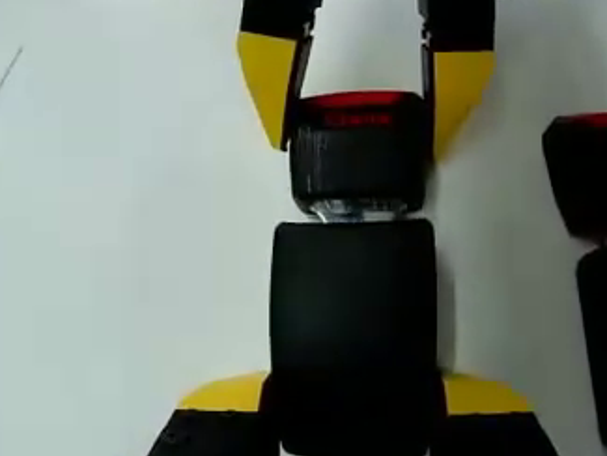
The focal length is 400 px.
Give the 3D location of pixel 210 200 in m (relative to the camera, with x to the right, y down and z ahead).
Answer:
(-0.041, -0.011, 0.172)

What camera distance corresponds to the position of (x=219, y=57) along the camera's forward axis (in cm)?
20.3

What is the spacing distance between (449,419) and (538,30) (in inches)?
7.76

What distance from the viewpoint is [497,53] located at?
0.546 ft

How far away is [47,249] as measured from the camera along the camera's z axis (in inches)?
7.27

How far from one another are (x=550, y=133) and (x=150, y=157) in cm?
18.4

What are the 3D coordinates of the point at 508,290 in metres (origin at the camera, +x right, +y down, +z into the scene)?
(0.075, 0.025, 0.132)

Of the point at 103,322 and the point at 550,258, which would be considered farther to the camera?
the point at 103,322

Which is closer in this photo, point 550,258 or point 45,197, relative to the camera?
point 550,258

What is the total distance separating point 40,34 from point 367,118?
0.34m

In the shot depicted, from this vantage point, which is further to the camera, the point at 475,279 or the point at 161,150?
the point at 161,150

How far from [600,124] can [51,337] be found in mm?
264

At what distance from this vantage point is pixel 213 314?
15.4 centimetres

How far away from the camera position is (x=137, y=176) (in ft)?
0.61

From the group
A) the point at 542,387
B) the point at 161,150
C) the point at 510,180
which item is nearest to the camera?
the point at 542,387

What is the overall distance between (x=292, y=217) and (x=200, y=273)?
0.148 feet

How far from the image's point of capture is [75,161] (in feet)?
0.66

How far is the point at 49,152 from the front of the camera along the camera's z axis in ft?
0.69

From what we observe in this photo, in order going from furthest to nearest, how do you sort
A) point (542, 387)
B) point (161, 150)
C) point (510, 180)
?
1. point (161, 150)
2. point (510, 180)
3. point (542, 387)

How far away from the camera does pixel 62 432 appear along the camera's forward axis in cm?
14.9

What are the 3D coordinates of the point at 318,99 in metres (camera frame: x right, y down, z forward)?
(0.005, -0.046, 0.137)

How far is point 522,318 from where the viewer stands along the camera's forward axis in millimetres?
127
